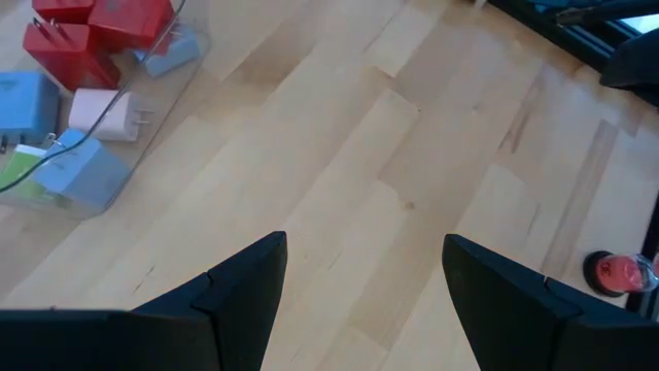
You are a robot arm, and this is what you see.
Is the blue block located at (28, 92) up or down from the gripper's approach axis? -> up
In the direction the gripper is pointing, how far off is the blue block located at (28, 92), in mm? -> 195 mm
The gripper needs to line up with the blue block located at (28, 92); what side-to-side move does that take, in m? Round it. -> 0.27 m to the left
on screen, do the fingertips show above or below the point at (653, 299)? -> above
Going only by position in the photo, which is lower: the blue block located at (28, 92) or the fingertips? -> the fingertips
